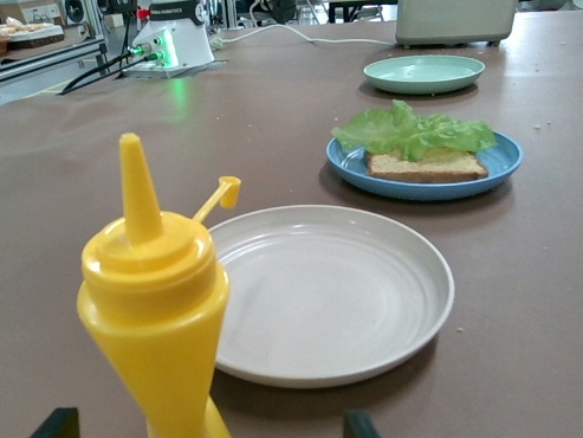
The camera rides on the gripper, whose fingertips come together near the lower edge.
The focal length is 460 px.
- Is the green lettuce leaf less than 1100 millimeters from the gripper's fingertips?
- Yes
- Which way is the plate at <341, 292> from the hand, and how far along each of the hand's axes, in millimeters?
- Right 81 millimeters, then up 12 millimeters, then forward 168 millimeters
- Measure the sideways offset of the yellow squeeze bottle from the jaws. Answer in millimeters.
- Left 13 millimeters
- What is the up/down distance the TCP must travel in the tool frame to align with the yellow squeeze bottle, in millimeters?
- Up 54 millimeters
